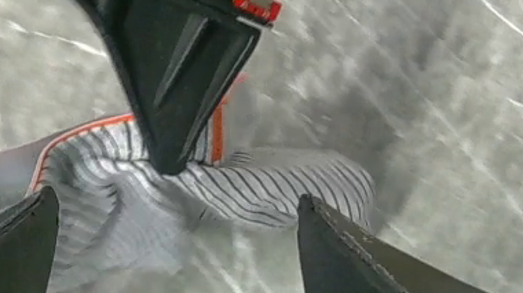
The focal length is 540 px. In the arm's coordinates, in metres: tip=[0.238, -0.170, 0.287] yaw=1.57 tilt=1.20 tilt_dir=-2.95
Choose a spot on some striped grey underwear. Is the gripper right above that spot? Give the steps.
Striped grey underwear: pixel (127, 216)
Going straight down, the gripper lands at: (360, 261)
Error right in the picture ≈ -0.083 m
Error up in the picture ≈ 0.014 m
Picture right, in the arm's axes = (cos(yaw), sin(yaw)) = (cos(1.57), sin(1.57)) = (0.001, 1.000)
Picture up, in the arm's axes = (-sin(yaw), cos(yaw)) = (-1.000, 0.001)
Move = error right · picture right + error up · picture up = -0.083 · (0.001, 1.000) + 0.014 · (-1.000, 0.001) = (-0.014, -0.083) m
Target = tip + move = (0.238, -0.170) + (-0.014, -0.083) = (0.224, -0.253) m
Distance to move = √((-0.014)² + (-0.083)²) = 0.084 m
Lined up (within 0.02 m)? 0.084 ≥ 0.02, so no
